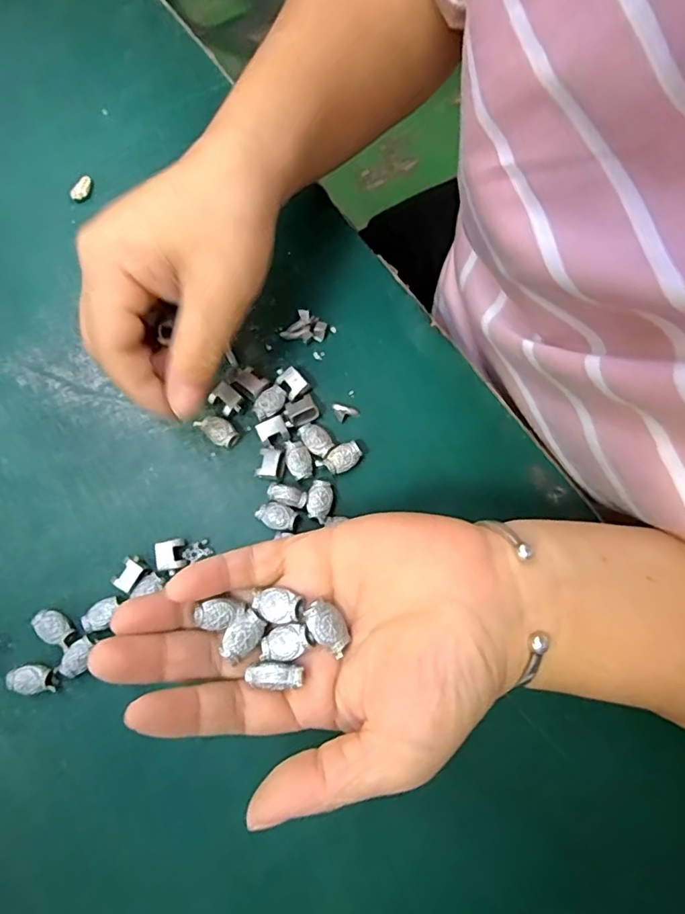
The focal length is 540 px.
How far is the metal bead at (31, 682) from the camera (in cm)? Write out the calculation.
Edge pixels: (5, 684), (56, 676)
Real span ≈ 2.4 cm
Span in the image = √((56 − 5)² + (684 − 676)²) = 52 px
Depth = focal length × real span ÷ span in the image = 540 × 2.4 ÷ 52 = 24.9 cm
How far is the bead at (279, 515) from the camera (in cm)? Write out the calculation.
Edge pixels: (255, 512), (295, 525)
Real span ≈ 2.1 cm
Span in the image = √((295 − 255)² + (525 − 512)²) = 42 px
Depth = focal length × real span ÷ span in the image = 540 × 2.1 ÷ 42 = 27.0 cm
